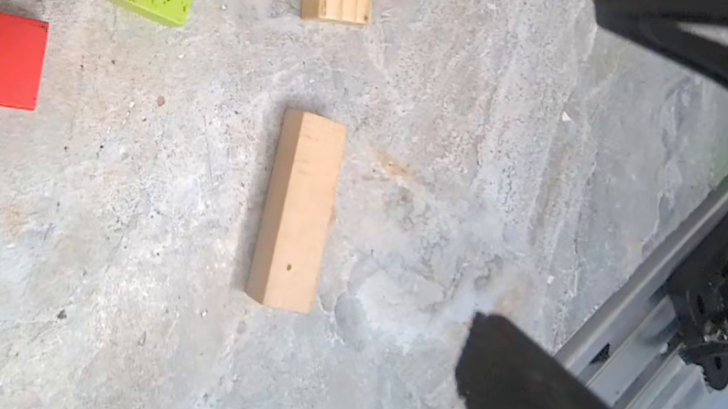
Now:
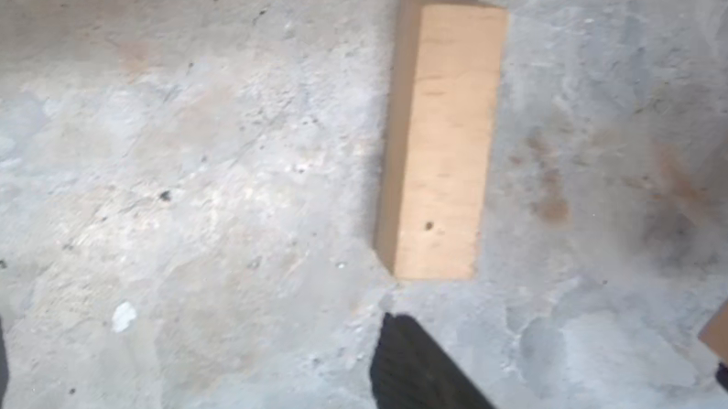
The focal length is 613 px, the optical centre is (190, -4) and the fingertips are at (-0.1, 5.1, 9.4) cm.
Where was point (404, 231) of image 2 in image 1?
[272, 275]
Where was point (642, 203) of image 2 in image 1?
[377, 188]
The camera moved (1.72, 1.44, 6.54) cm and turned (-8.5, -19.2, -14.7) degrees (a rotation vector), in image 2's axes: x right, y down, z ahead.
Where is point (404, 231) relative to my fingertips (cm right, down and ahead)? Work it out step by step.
Same point in image 1: (272, 275)
Lens distortion: small, but non-square pixels can throw off triangulation
Depth by eye ≈ 17.4 cm
Right of the camera ≈ 6.1 cm
Down from the camera ≈ 6.2 cm
Offset = (right, down, depth) - fingertips = (6.1, 6.2, 17.4) - (-0.1, 5.1, 9.4) = (6.2, 1.1, 8.0) cm
If I closed now, would that point be between the fingertips? no
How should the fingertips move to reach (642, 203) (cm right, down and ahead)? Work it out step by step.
Same point in image 1: (377, 188)
Lens distortion: small
Without the rotation = (377, 188) rotated by (8.5, 19.2, 14.7) degrees = (566, 188)
Disparity in x = 566 - 642 = -76 px
Pixels from centre = 566 - 190 = 376 px
Depth = (focal length · move right - pixels from centre · move ahead) / disparity = (613 · 1.72 - 376 · 6.54) / (-76) = (1054.36 - 2459.04) / (-76) = -1404.68 / (-76) = 18.5 cm
Right of the camera ≈ 13.7 cm
Down from the camera ≈ 5.8 cm
Offset = (right, down, depth) - fingertips = (13.7, 5.8, 18.5) - (-0.1, 5.1, 9.4) = (13.8, 0.7, 9.1) cm
If I closed now, would that point be between the fingertips? no
